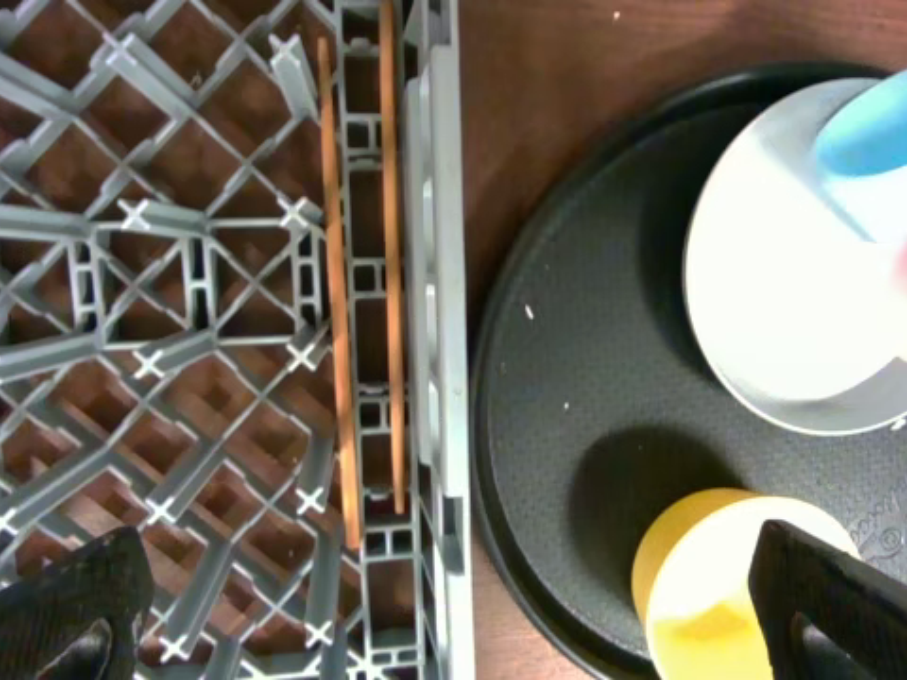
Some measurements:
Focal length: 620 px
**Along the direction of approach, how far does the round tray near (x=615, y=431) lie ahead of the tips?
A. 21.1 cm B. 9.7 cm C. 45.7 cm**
A

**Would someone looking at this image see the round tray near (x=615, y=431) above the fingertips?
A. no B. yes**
B

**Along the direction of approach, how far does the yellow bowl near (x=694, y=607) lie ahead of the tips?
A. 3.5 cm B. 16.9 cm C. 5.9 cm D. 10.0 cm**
B

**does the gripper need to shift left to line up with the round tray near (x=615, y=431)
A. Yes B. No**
B

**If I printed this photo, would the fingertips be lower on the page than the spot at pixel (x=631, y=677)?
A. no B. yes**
A

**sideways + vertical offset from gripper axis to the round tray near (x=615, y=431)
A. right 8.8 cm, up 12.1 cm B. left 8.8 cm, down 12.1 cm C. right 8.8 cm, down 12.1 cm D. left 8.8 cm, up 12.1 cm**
C

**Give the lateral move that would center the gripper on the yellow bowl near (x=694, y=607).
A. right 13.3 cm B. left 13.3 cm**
A

